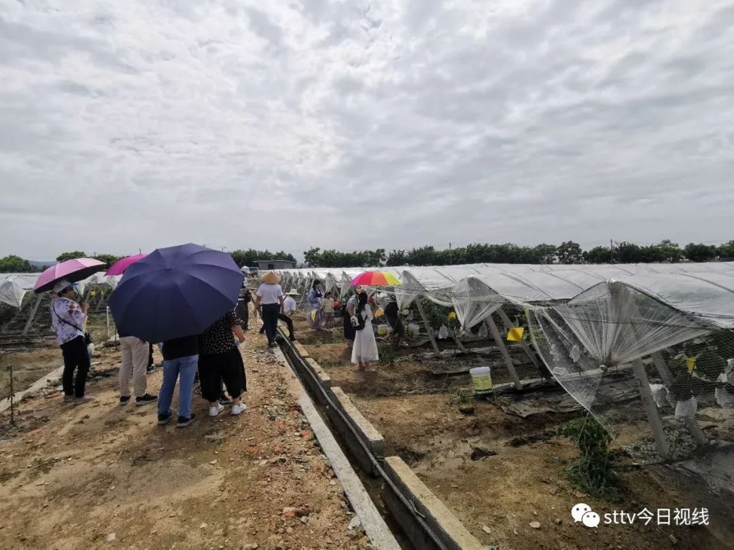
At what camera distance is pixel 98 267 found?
4.89 meters

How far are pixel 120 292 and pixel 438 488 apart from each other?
132 inches

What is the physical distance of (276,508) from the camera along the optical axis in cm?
281

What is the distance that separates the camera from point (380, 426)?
464 cm

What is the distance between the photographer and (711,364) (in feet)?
8.76

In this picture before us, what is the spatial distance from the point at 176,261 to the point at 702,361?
437 centimetres

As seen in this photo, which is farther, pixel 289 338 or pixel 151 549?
pixel 289 338

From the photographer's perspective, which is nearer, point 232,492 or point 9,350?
point 232,492

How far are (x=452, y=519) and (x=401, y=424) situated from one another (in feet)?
6.76

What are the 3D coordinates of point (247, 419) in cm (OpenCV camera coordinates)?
(-133, 162, 425)

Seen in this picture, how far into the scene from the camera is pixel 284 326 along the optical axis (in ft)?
40.2

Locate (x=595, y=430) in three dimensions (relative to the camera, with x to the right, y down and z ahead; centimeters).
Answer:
(200, 136, 333)

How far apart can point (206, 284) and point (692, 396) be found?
3.93 metres

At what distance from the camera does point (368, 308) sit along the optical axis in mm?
6758

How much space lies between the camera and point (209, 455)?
3512 millimetres

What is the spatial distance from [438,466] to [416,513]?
41.1 inches

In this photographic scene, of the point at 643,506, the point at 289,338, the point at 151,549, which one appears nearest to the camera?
the point at 151,549

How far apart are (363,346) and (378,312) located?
96.5 inches

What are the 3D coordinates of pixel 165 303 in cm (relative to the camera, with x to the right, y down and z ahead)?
(-173, 24, 326)

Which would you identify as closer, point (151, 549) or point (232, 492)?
point (151, 549)

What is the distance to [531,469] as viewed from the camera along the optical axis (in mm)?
3578

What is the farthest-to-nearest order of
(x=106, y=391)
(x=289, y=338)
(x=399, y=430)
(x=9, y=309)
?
(x=9, y=309), (x=289, y=338), (x=106, y=391), (x=399, y=430)

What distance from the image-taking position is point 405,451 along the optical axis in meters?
4.10
